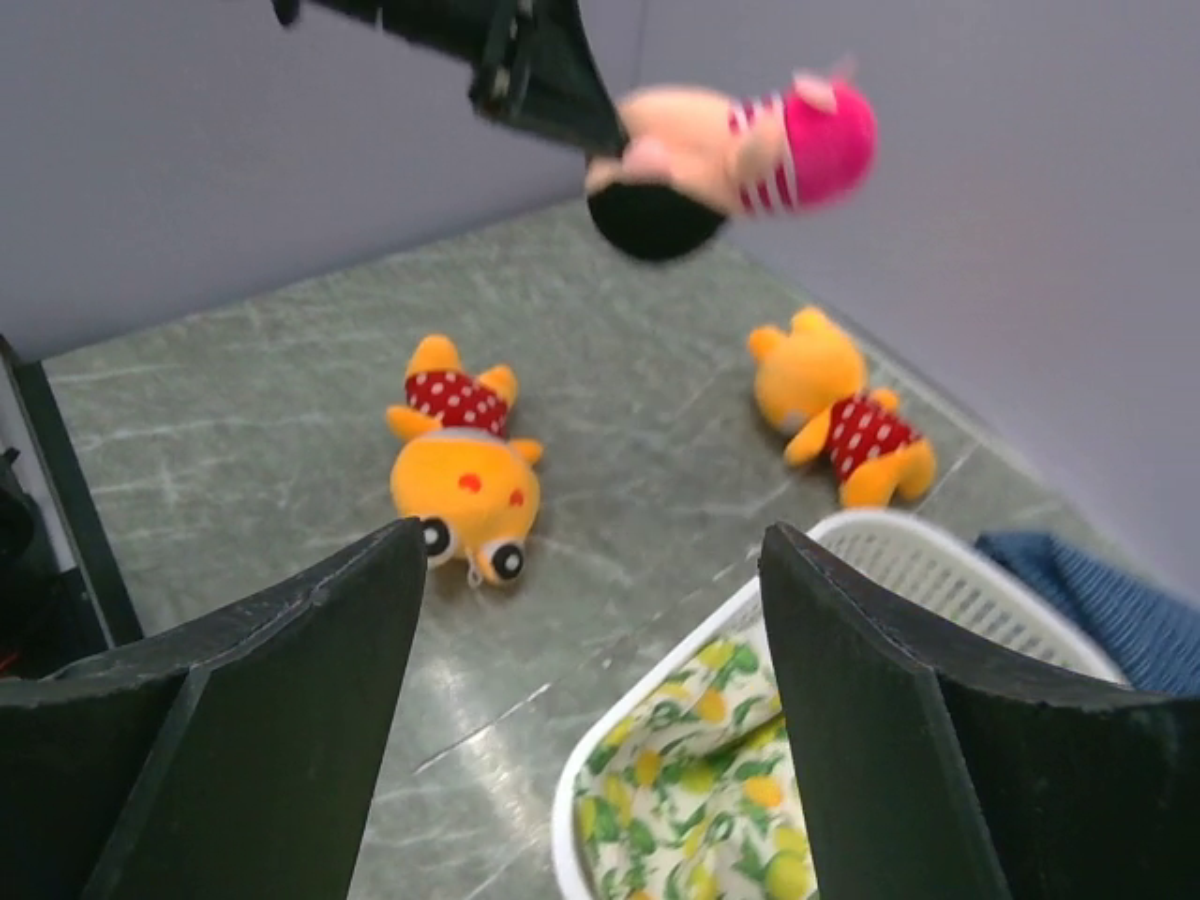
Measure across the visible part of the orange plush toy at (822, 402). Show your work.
True size ≈ 18.8 cm
Endpoints: (767, 327), (891, 497)
Size in pixels = √((891 - 767)² + (497 - 327)²) = 210 px
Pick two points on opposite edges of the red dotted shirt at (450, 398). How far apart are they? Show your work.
True size ≈ 8.3 cm
Endpoints: (406, 390), (507, 410)
Size in pixels = √((507 - 406)² + (410 - 390)²) = 103 px
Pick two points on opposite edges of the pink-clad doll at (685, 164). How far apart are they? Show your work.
True size ≈ 17.0 cm
Endpoints: (587, 200), (866, 99)
Size in pixels = √((866 - 587)² + (200 - 99)²) = 297 px
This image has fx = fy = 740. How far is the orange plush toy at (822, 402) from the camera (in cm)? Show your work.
Depth = focal length · true size / size in pixels = 740 · 18.8 / 210 = 66.2 cm
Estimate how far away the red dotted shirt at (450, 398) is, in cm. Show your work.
Depth = focal length · true size / size in pixels = 740 · 8.3 / 103 = 59.6 cm
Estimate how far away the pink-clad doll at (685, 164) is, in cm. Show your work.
Depth = focal length · true size / size in pixels = 740 · 17.0 / 297 = 42.4 cm
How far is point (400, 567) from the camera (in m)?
0.13
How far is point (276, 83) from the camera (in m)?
0.65
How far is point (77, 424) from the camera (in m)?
0.61
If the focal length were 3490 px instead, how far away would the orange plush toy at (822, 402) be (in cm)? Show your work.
Depth = focal length · true size / size in pixels = 3490 · 18.8 / 210 = 312.4 cm
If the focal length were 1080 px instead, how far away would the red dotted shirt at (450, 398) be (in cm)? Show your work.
Depth = focal length · true size / size in pixels = 1080 · 8.3 / 103 = 87.0 cm
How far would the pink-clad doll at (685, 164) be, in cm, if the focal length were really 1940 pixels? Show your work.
Depth = focal length · true size / size in pixels = 1940 · 17.0 / 297 = 111.0 cm
